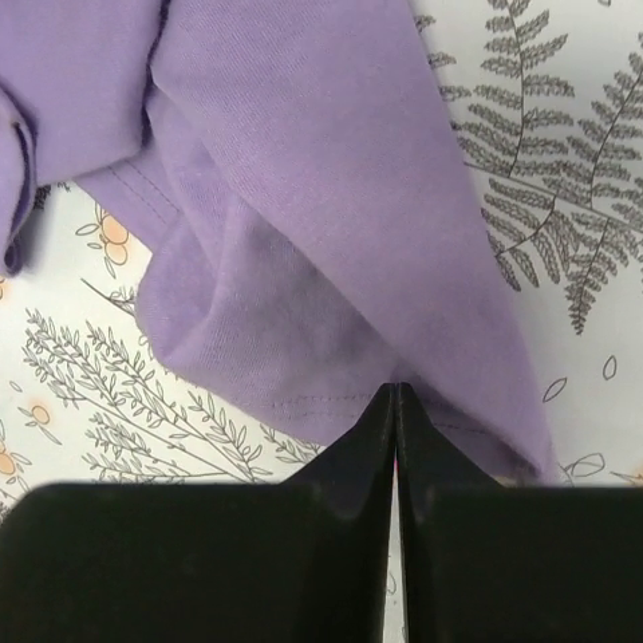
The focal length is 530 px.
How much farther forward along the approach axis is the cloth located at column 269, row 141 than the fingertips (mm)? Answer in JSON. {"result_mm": 30}
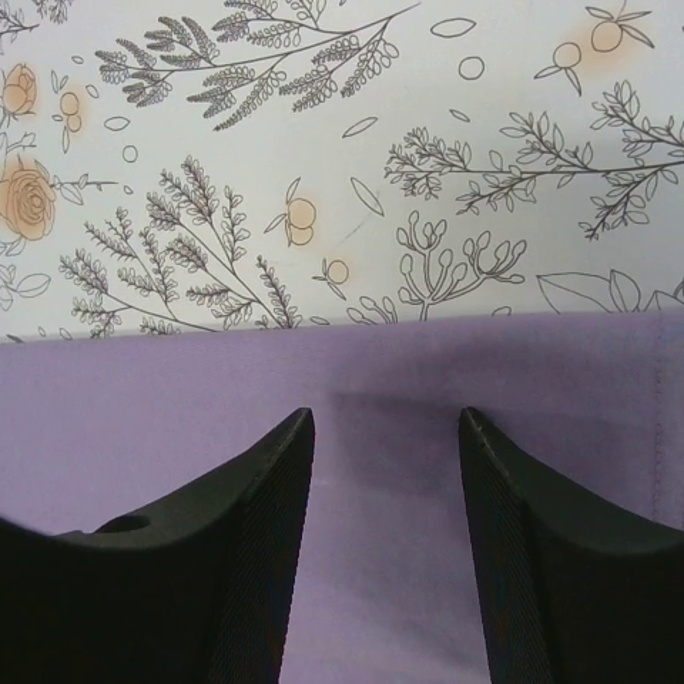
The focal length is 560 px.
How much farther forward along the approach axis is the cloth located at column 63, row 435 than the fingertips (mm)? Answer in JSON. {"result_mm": 34}
